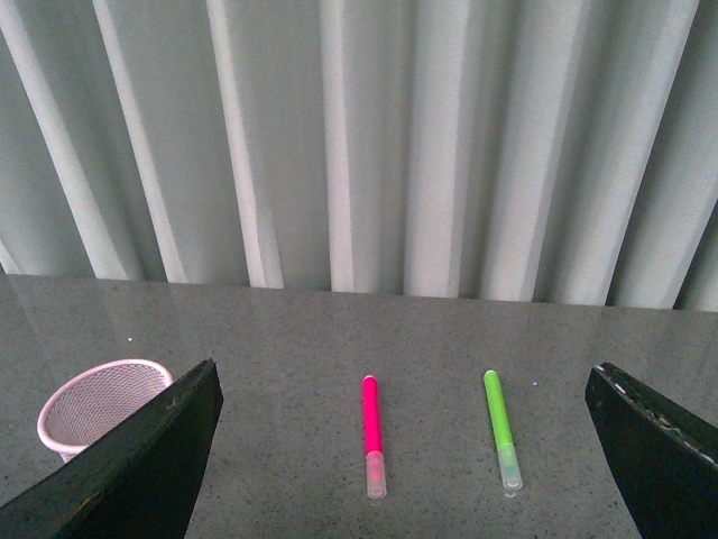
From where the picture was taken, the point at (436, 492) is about 15 inches away.
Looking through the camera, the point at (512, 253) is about 24 inches away.
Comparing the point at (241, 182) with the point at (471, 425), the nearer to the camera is the point at (471, 425).
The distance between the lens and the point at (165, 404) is 3 inches.
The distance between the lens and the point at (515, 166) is 22 inches.
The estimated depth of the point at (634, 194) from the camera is 21 inches.
